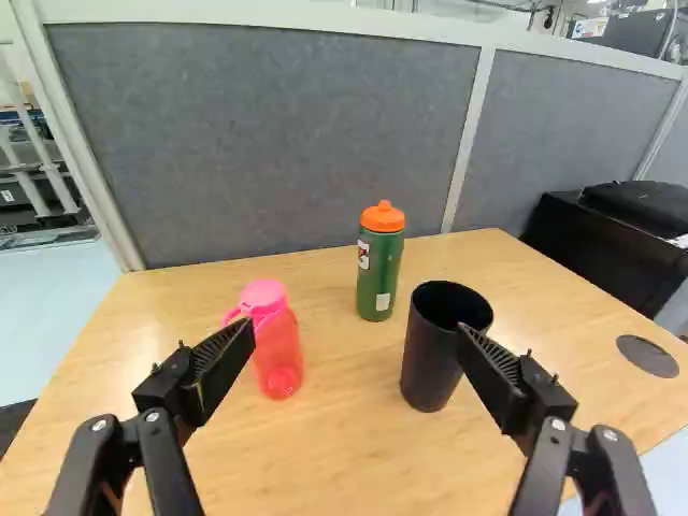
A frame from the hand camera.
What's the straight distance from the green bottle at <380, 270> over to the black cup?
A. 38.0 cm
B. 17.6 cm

B. 17.6 cm

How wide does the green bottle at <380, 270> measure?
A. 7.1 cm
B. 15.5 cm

A. 7.1 cm

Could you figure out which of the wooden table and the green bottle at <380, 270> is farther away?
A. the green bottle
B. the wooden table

A. the green bottle

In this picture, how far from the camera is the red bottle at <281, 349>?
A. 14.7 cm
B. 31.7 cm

B. 31.7 cm

